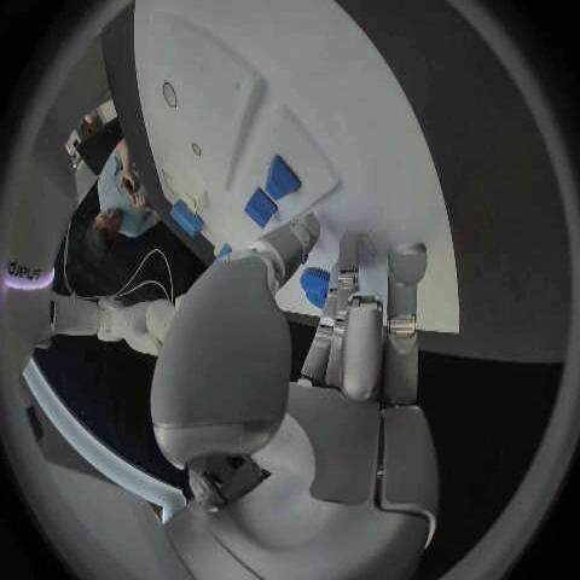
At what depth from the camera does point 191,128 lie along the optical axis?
0.339ft

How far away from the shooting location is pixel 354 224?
0.366 feet

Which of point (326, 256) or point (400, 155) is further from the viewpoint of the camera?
point (326, 256)

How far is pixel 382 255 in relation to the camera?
118 mm

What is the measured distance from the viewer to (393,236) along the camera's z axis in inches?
3.91

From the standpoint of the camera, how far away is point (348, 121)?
0.06 metres

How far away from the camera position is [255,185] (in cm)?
12.6

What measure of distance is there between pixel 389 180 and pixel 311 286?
13.0 cm

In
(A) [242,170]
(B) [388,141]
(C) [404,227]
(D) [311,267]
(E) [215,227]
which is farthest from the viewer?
(E) [215,227]

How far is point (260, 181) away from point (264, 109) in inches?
1.96

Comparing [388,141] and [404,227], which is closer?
[388,141]

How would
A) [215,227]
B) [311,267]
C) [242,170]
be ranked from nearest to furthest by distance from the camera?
[242,170] < [311,267] < [215,227]

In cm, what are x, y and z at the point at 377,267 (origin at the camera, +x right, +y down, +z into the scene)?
(7.4, -1.6, 13.0)

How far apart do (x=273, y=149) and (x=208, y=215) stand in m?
0.20

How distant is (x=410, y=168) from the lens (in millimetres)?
62

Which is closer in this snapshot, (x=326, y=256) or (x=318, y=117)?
(x=318, y=117)

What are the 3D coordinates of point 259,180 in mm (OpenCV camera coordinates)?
(-27, -71, 120)

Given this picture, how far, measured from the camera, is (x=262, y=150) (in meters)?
0.10

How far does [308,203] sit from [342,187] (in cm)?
2.7

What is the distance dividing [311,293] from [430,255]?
0.13m

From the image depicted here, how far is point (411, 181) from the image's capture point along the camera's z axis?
6.7 cm

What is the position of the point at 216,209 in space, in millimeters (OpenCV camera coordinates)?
(-106, -91, 208)
